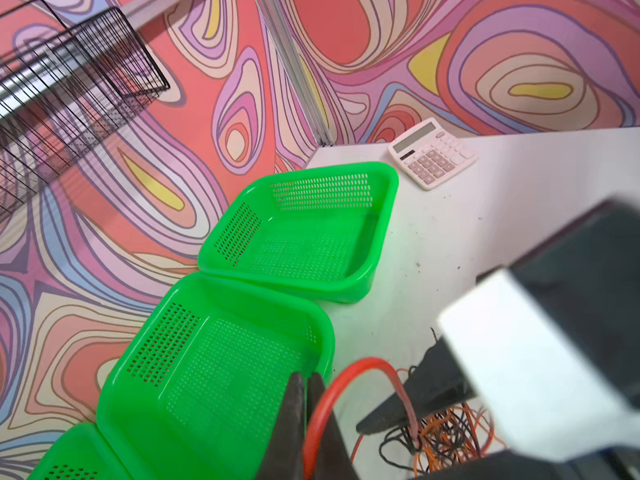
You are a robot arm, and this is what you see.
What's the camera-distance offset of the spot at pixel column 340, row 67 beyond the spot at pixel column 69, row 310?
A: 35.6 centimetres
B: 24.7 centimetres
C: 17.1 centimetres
B
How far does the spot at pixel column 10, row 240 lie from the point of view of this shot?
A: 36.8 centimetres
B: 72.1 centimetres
A
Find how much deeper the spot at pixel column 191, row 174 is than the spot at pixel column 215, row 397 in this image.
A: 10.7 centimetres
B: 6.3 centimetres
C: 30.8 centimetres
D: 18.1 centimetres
A
